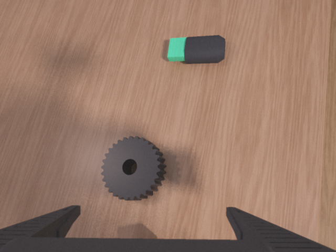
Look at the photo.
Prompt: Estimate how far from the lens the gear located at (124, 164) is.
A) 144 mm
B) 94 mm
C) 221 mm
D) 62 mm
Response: C) 221 mm

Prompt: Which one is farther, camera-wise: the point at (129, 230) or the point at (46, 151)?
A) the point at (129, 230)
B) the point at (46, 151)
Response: B) the point at (46, 151)

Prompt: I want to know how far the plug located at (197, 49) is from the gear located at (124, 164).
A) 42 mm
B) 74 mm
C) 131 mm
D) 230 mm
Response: C) 131 mm

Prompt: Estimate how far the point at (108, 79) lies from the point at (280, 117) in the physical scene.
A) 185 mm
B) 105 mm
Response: A) 185 mm

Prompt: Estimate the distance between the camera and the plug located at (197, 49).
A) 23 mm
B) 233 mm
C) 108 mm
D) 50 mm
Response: B) 233 mm

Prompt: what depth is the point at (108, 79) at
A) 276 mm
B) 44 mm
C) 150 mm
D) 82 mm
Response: A) 276 mm

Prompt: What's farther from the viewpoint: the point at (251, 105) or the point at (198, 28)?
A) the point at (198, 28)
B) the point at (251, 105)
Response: A) the point at (198, 28)

